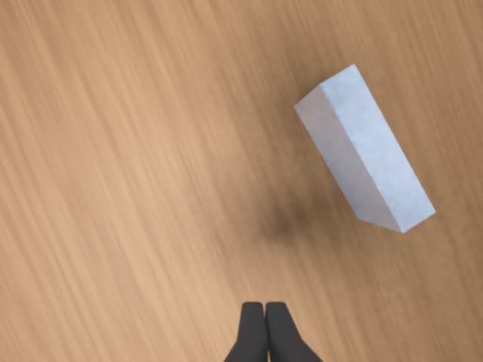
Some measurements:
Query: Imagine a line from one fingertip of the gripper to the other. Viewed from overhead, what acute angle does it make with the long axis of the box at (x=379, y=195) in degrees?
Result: 59 degrees
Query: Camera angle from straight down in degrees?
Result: 5 degrees
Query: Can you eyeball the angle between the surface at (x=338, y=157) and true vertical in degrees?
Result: 0 degrees
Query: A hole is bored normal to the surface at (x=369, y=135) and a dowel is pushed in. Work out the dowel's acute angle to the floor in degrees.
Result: 90 degrees
